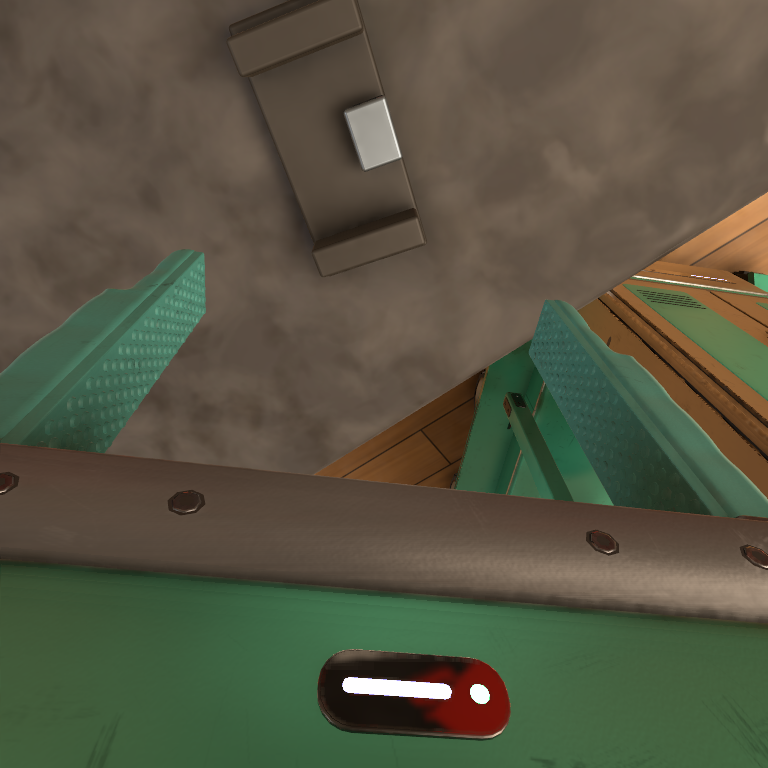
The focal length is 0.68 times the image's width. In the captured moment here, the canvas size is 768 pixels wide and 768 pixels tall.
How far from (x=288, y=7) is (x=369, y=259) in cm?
12.0

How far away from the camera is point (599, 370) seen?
156 mm

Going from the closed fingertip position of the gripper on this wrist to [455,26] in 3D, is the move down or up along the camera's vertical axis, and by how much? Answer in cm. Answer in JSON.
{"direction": "up", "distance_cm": 14.4}

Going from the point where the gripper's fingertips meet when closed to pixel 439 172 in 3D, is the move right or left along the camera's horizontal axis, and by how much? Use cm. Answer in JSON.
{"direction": "right", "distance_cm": 3.4}

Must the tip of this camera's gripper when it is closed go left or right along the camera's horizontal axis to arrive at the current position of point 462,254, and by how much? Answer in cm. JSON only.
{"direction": "right", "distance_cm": 5.0}

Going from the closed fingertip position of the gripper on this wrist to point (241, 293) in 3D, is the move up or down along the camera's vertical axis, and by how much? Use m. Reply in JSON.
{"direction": "up", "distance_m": 0.025}

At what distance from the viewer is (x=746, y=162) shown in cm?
29.4

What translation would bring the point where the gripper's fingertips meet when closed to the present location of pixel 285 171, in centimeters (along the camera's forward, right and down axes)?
(7.7, -4.9, -8.3)

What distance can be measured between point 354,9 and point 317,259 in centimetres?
11.2

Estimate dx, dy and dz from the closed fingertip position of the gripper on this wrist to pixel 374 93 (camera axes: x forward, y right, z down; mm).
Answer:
(59, -1, -114)

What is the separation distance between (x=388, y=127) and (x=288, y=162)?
0.057 metres

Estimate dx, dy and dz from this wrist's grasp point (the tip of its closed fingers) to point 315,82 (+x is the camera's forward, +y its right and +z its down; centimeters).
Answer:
(5.6, -3.0, -11.8)

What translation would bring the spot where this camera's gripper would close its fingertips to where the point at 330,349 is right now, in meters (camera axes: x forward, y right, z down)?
(0.141, -0.032, 0.008)

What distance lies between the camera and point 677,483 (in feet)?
0.378

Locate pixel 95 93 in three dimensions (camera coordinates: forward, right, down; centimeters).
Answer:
(27.1, -14.7, -14.8)

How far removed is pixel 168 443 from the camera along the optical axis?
0.382 m

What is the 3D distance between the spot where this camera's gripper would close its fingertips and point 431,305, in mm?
132

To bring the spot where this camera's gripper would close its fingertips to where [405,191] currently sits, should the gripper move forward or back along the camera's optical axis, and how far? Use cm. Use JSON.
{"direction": "forward", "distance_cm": 8.3}

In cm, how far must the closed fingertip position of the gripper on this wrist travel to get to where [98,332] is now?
10.3

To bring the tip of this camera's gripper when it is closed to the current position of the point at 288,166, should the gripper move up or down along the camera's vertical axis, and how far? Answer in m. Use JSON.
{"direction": "up", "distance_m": 0.085}
